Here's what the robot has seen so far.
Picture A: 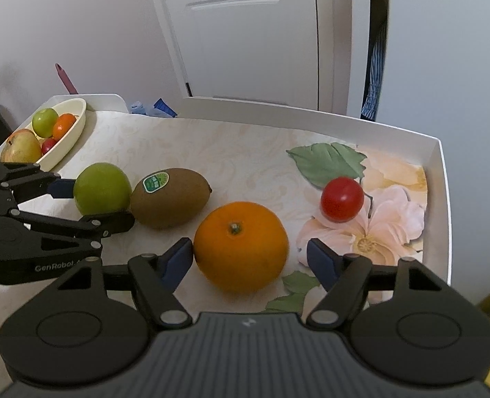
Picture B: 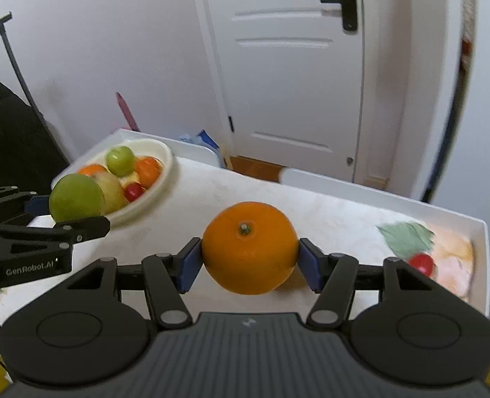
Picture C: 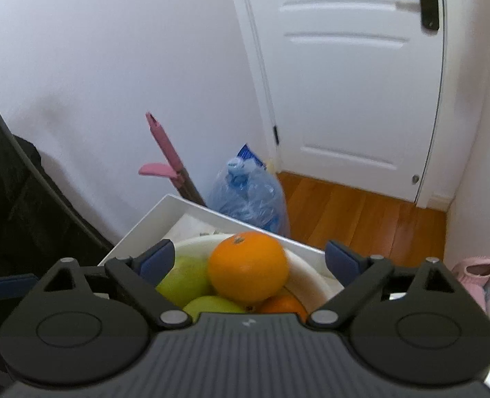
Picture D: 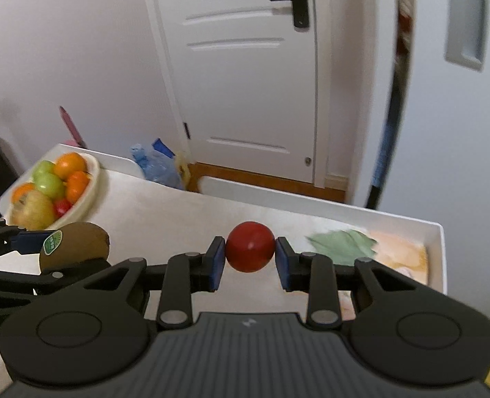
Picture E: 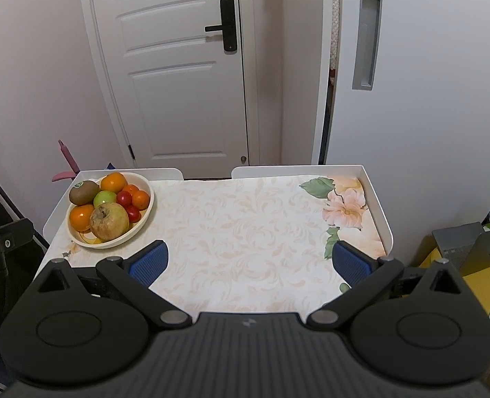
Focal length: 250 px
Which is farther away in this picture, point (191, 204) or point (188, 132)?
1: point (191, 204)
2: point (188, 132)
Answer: 2
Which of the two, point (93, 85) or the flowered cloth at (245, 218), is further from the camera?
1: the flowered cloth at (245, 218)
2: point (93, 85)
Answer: 2
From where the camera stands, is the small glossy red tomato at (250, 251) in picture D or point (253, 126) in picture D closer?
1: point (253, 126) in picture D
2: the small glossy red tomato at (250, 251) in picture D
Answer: 2
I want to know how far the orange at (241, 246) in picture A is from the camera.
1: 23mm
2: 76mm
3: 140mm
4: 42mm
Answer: 3
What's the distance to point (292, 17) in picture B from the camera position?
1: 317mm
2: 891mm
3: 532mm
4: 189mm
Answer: 2
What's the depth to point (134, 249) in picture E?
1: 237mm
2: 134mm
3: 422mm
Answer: 3
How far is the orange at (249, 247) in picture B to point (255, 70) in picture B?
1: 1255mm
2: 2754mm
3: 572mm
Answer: 1
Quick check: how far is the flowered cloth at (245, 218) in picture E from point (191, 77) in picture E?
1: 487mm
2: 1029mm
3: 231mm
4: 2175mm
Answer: 2
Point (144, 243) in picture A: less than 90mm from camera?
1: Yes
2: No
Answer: 2
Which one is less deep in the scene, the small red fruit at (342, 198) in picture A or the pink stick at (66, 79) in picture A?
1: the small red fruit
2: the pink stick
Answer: 1
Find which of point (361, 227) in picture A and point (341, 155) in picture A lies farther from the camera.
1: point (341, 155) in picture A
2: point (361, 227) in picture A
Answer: 1
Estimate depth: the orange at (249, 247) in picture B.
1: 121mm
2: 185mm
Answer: 1
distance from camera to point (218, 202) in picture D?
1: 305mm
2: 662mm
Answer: 1
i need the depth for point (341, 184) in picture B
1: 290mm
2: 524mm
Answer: 1
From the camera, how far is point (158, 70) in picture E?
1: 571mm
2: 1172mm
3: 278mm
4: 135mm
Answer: 2
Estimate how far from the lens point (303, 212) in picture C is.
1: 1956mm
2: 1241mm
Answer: 2
